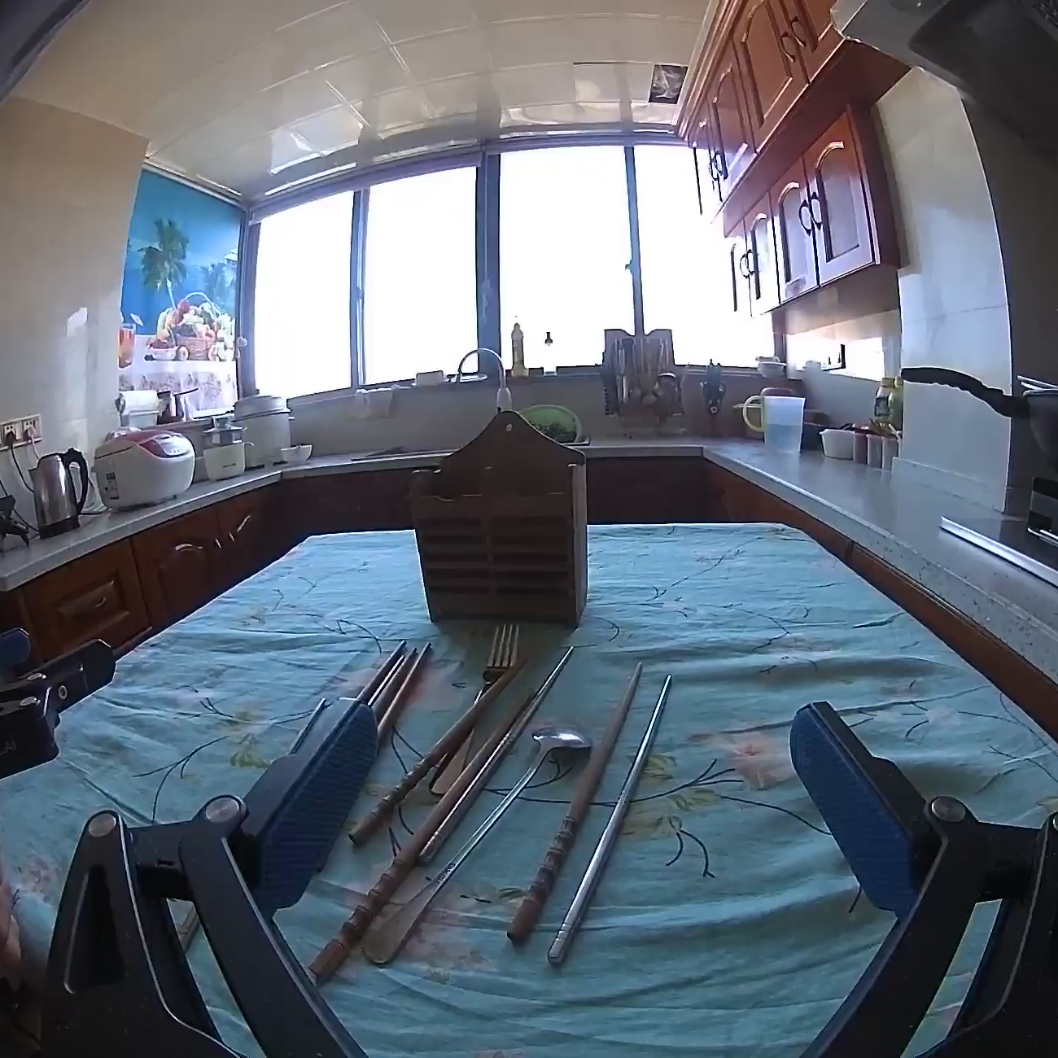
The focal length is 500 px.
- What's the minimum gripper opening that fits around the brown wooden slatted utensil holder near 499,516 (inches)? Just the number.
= 6.0
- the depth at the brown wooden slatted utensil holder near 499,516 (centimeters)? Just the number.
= 41.2
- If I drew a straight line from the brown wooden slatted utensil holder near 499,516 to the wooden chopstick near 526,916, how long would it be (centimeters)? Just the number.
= 31.1
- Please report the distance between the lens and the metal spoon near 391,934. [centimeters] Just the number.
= 14.8
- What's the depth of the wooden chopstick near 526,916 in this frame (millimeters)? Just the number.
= 161
